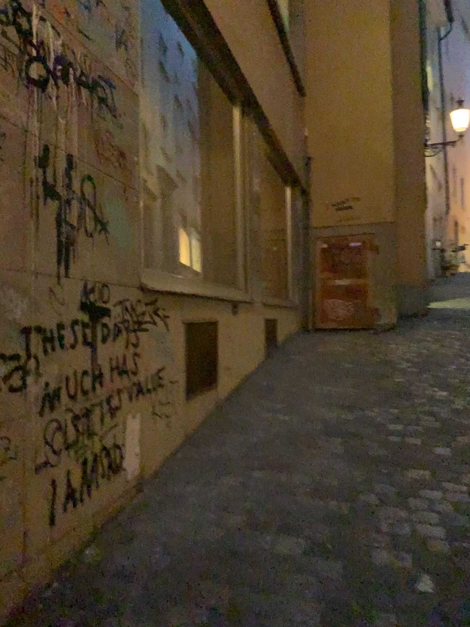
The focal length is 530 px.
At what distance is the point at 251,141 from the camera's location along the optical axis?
438cm

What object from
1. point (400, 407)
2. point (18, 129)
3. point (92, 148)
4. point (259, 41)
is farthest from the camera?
point (259, 41)

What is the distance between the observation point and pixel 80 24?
1776 mm

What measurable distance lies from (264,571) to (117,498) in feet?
2.11

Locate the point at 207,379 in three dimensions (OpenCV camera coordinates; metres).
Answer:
(-0.16, 0.38, 3.07)

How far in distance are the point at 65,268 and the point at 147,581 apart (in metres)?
0.99

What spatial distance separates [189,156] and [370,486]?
2.50m

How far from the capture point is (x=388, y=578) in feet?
5.11

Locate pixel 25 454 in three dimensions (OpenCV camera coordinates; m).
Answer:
(-0.58, 0.39, 1.47)

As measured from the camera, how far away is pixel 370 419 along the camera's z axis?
3.03 metres

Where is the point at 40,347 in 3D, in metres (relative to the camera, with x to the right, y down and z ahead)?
(-0.56, 0.10, 1.54)

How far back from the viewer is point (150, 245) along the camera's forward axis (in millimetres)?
2337

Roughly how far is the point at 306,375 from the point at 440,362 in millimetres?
1188

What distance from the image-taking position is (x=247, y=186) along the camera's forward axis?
4.29 meters

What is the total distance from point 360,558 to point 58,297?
49.1 inches

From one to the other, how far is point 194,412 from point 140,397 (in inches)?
28.4

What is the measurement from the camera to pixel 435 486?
213 centimetres

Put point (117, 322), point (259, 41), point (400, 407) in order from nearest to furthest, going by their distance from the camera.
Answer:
1. point (117, 322)
2. point (400, 407)
3. point (259, 41)

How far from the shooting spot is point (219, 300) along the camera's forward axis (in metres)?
3.32

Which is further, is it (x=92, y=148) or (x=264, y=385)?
(x=264, y=385)

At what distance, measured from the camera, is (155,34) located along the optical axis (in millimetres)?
2978

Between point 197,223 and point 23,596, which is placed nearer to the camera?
point 23,596

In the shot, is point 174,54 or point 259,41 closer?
point 174,54
